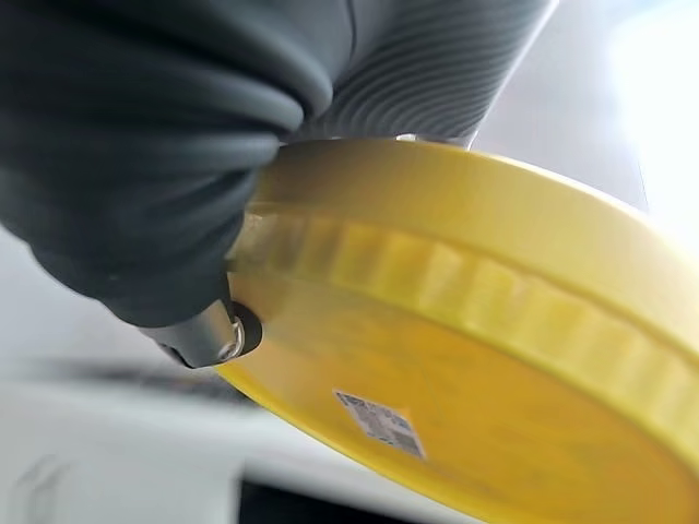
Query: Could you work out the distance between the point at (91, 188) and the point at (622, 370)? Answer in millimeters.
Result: Looks like 100 mm.
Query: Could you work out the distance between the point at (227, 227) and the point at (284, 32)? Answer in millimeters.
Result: Looks like 37 mm.
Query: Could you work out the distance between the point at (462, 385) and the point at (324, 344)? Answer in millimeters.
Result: Looks like 43 mm.
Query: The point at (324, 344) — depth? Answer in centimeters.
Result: I'd estimate 11.1 cm.
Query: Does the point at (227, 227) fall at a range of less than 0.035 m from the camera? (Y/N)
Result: N
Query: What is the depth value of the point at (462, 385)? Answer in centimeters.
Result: It's about 9.8 cm away.
